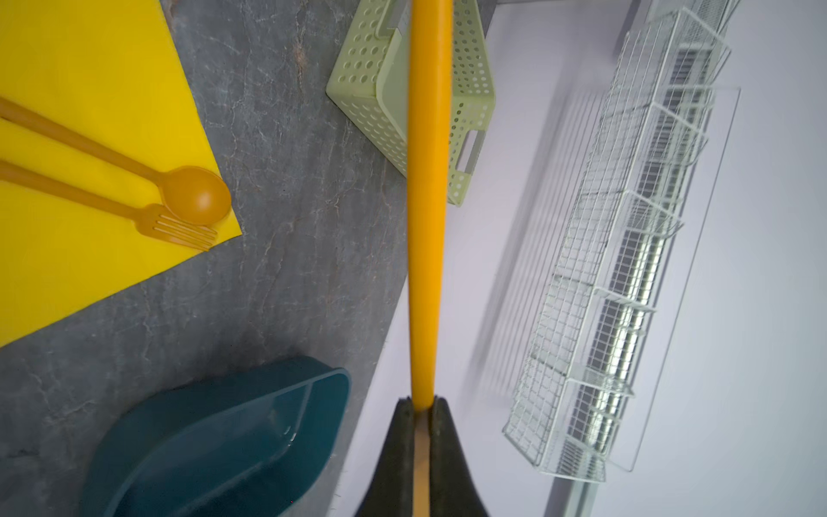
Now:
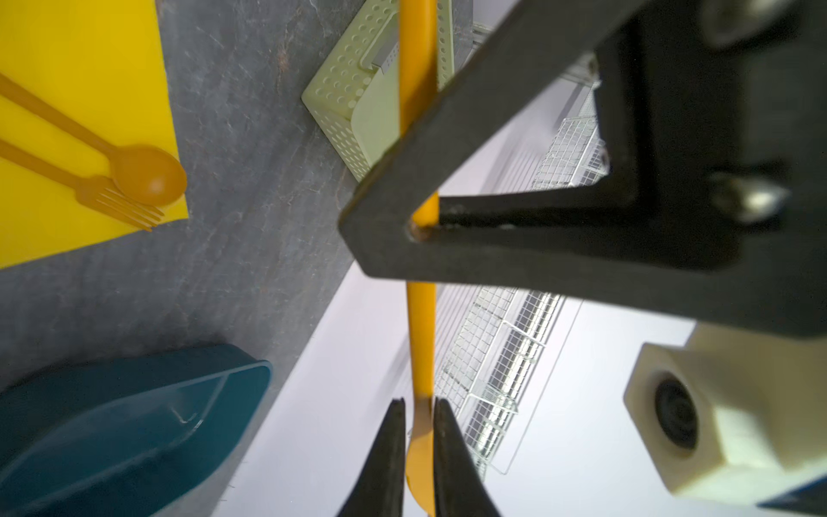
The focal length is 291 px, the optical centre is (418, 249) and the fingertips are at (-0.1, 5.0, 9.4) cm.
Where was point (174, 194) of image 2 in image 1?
[223, 210]
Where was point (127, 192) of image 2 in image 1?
[180, 216]
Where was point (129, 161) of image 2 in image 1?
[176, 185]
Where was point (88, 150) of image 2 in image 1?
[138, 180]
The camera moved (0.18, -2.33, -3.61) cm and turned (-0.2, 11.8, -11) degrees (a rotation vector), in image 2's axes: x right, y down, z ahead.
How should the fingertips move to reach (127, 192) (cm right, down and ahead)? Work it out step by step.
In image 1: (180, 216)
Lens distortion: small
Corrected for the turn = (180, 216) rotated by (0.2, -11.8, 11) degrees = (72, 146)
Parallax in x = 72 − 127 = -55 px
Pixels from centre = 72 − 418 = -346 px
Depth = (focal length × move right − pixels from centre × move ahead) ÷ parallax = (291 × 0.18 − (-346) × (-3.61)) ÷ (-55) = (52.38 − 1249.06) ÷ (-55) = -1196.68 ÷ (-55) = 21.8 cm
Right of the camera ≈ -21.9 cm
Down from the camera ≈ -3.9 cm
From the fingertips = (right, down, depth) − fingertips = (-21.9, -3.9, 21.8) − (-0.1, 5.0, 9.4) = (-21.8, -8.9, 12.4) cm
Between the fingers? no
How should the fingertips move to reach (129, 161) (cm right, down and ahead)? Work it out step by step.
In image 1: (176, 185)
Lens distortion: small
Corrected for the turn = (176, 185) rotated by (0.2, -11.8, 11) degrees = (74, 107)
Parallax in x = 74 − 129 = -55 px
Pixels from centre = 74 − 418 = -344 px
Depth = (focal length × move right − pixels from centre × move ahead) ÷ parallax = (291 × 0.18 − (-344) × (-3.61)) ÷ (-55) = (52.38 − 1241.84) ÷ (-55) = -1189.46 ÷ (-55) = 21.6 cm
Right of the camera ≈ -21.6 cm
Down from the camera ≈ -6.1 cm
From the fingertips = (right, down, depth) − fingertips = (-21.6, -6.1, 21.6) − (-0.1, 5.0, 9.4) = (-21.5, -11.1, 12.2) cm
Between the fingers? no
